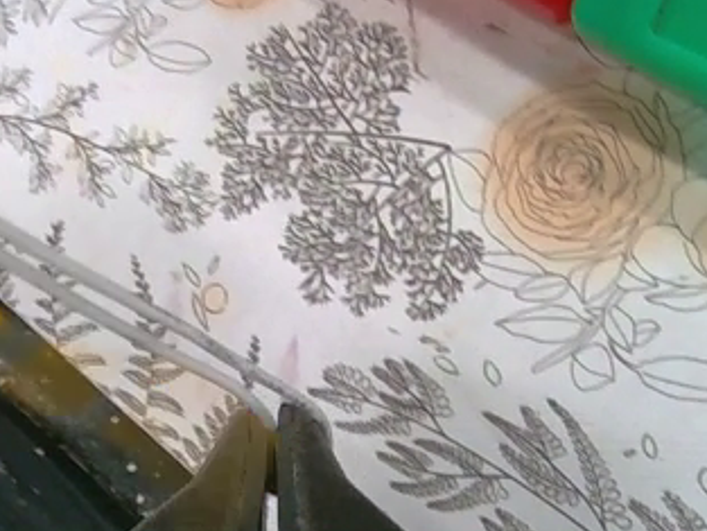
The estimated depth of pixel (x=590, y=209) from the camera is 8 inches.
The depth at pixel (x=412, y=75) is 8 inches.
From where the picture was taken, pixel (x=601, y=441) is about 7 inches away.
In the real scene, pixel (x=175, y=57) and pixel (x=412, y=75) are separated by 3 inches, point to point.
The photo places pixel (x=143, y=401) at a depth of 9 inches.
From where the picture was taken, pixel (x=175, y=57) is about 9 inches away.
The distance between the lens and pixel (x=692, y=114) is 7 inches.
